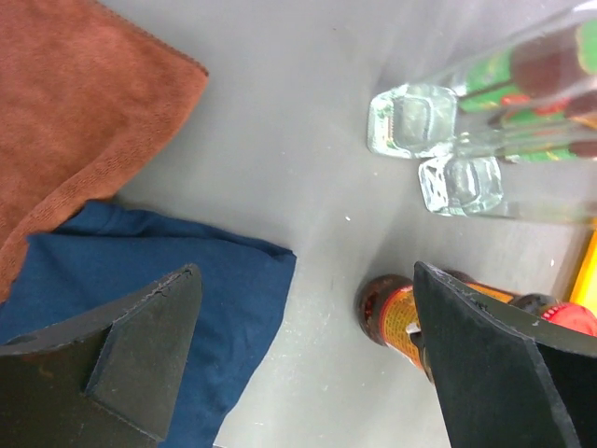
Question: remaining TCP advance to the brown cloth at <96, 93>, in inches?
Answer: ~5.6 in

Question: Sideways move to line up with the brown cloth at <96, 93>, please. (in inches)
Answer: Left 5.6 in

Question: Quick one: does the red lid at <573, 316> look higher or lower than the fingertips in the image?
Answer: Lower

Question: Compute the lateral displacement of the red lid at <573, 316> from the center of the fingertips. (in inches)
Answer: Right 7.2 in

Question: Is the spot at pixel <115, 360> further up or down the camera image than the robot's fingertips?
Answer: Down

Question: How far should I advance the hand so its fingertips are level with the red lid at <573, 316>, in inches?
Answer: ~1.2 in

